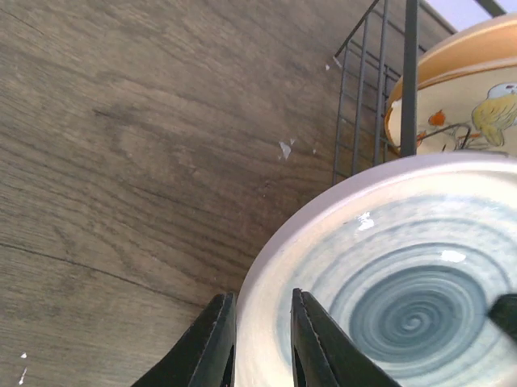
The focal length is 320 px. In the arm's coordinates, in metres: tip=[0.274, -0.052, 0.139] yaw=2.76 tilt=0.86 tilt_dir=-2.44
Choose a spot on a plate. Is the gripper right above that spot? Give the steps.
Plate: at (405, 250)
Going straight down, the gripper lands at: (168, 302)
Error right in the image ≈ 0.077 m
Error up in the image ≈ 0.023 m
Image right, in the arm's axes = (cos(yaw), sin(yaw)) = (cos(2.76), sin(2.76)) = (-0.928, 0.372)
Image up, in the arm's axes = (-sin(yaw), cos(yaw)) = (-0.372, -0.928)
Move = error right × image right + error up × image up = 0.077 × (-0.928, 0.372) + 0.023 × (-0.372, -0.928) = (-0.080, 0.007) m
Goal = tip + move = (0.274, -0.052) + (-0.080, 0.007) = (0.194, -0.045) m
Length of the move = √((-0.080)² + 0.007²) = 0.080 m
Lined up (within 0.02 m)? 0.080 ≥ 0.02, so no
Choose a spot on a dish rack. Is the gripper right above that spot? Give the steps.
Dish rack: at (370, 74)
Going straight down, the gripper lands at: (168, 302)
Error right in the image ≈ 0.215 m
Error up in the image ≈ 0.251 m
Image right, in the arm's axes = (cos(yaw), sin(yaw)) = (cos(2.76), sin(2.76)) = (-0.928, 0.372)
Image up, in the arm's axes = (-sin(yaw), cos(yaw)) = (-0.372, -0.928)
Move = error right × image right + error up × image up = 0.215 × (-0.928, 0.372) + 0.251 × (-0.372, -0.928) = (-0.293, -0.153) m
Goal = tip + move = (0.274, -0.052) + (-0.293, -0.153) = (-0.019, -0.205) m
Length of the move = √((-0.293)² + (-0.153)²) = 0.331 m
Lined up (within 0.02 m)? 0.331 ≥ 0.02, so no
